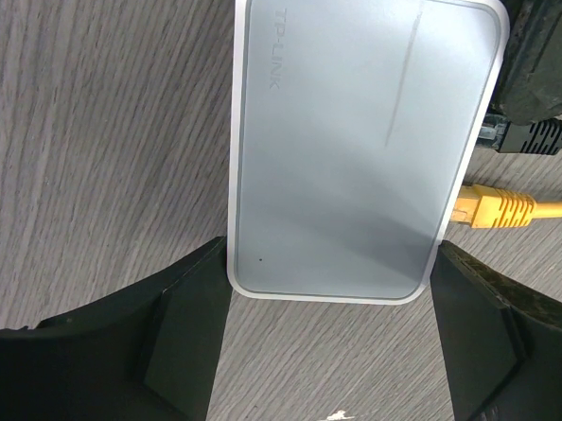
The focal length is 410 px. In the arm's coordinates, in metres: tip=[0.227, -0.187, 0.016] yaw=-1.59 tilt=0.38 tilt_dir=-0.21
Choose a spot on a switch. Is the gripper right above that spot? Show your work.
Switch: at (361, 137)
Where the gripper would land: (328, 244)
Gap right in the picture ≈ 0.008 m
Gap up in the picture ≈ 0.047 m
Picture right, in the arm's axes = (cos(yaw), sin(yaw)) = (cos(-1.59), sin(-1.59)) = (-0.019, -1.000)
Picture up, in the arm's axes = (-sin(yaw), cos(yaw)) = (1.000, -0.019)
Move = gap right × picture right + gap up × picture up = 0.008 × (-0.019, -1.000) + 0.047 × (1.000, -0.019) = (0.047, -0.009) m
Target = tip + move = (0.227, -0.187) + (0.047, -0.009) = (0.274, -0.196) m
Distance to move = √(0.047² + (-0.009)²) = 0.048 m
Lined up (within 0.02 m)? 0.048 ≥ 0.02, so no
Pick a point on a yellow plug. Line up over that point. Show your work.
Yellow plug: at (495, 207)
Where the gripper would land: (328, 244)
Gap right in the picture ≈ 0.056 m
Gap up in the picture ≈ 0.017 m
Picture right, in the arm's axes = (cos(yaw), sin(yaw)) = (cos(-1.59), sin(-1.59)) = (-0.019, -1.000)
Picture up, in the arm's axes = (-sin(yaw), cos(yaw)) = (1.000, -0.019)
Move = gap right × picture right + gap up × picture up = 0.056 × (-0.019, -1.000) + 0.017 × (1.000, -0.019) = (0.016, -0.056) m
Target = tip + move = (0.227, -0.187) + (0.016, -0.056) = (0.243, -0.243) m
Distance to move = √(0.016² + (-0.056)²) = 0.058 m
Lined up before moving (within 0.02 m)? 0.058 ≥ 0.02, so no
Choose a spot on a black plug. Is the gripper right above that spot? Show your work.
Black plug: at (527, 139)
Where the gripper would land: (328, 244)
Gap right in the picture ≈ 0.062 m
Gap up in the picture ≈ 0.041 m
Picture right, in the arm's axes = (cos(yaw), sin(yaw)) = (cos(-1.59), sin(-1.59)) = (-0.019, -1.000)
Picture up, in the arm's axes = (-sin(yaw), cos(yaw)) = (1.000, -0.019)
Move = gap right × picture right + gap up × picture up = 0.062 × (-0.019, -1.000) + 0.041 × (1.000, -0.019) = (0.040, -0.063) m
Target = tip + move = (0.227, -0.187) + (0.040, -0.063) = (0.267, -0.250) m
Distance to move = √(0.040² + (-0.063)²) = 0.075 m
Lined up (within 0.02 m)? 0.075 ≥ 0.02, so no
